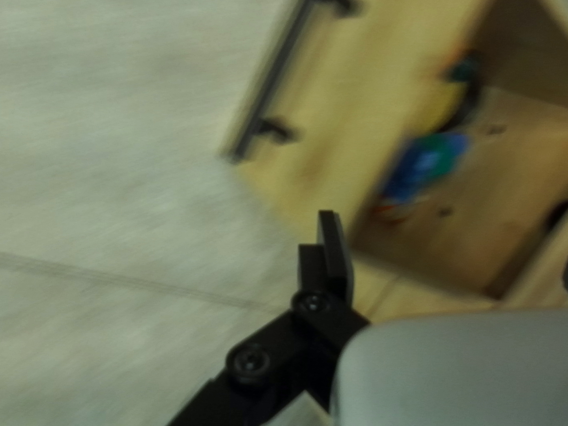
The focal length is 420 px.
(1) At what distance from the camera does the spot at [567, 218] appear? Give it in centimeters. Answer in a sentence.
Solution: From where the picture was taken, the spot at [567, 218] is about 27.7 centimeters away.
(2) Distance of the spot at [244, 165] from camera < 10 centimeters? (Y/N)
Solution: N.
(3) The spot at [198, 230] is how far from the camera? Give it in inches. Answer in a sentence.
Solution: From the lens, the spot at [198, 230] is about 13.2 inches away.
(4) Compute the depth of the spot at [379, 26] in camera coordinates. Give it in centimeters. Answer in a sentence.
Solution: Looking through the camera, the spot at [379, 26] is about 20.5 centimeters away.
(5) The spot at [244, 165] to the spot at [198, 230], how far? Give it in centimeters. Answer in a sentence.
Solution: The real-world distance between the spot at [244, 165] and the spot at [198, 230] is approximately 8.4 centimeters.
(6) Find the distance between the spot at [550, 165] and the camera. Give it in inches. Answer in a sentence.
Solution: The camera sees the spot at [550, 165] at a depth of 12.0 inches.
